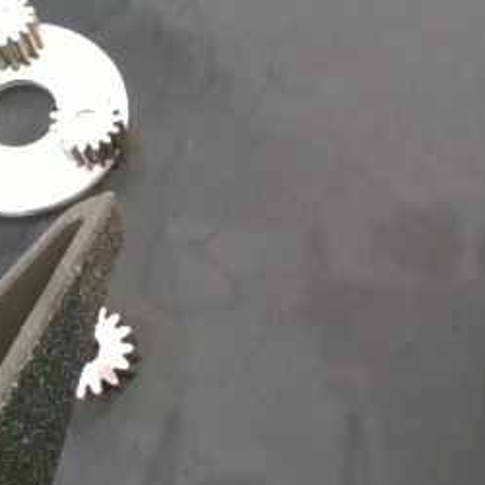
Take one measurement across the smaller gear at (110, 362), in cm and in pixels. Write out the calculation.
Real size ≈ 4.1 cm
Opposite edges: (101, 395), (122, 326)
Size in pixels = √((122 − 101)² + (395 − 326)²) = 72 px
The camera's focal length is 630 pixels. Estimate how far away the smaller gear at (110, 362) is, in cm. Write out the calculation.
Depth = focal length × real size / size in pixels = 630 × 4.1 / 72 = 35.9 cm
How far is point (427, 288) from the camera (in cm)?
40.4
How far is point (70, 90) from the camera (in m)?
0.416
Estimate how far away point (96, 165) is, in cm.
40.0
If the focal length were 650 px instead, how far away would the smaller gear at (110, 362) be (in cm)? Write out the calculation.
Depth = focal length × real size / size in pixels = 650 × 4.1 / 72 = 37.0 cm
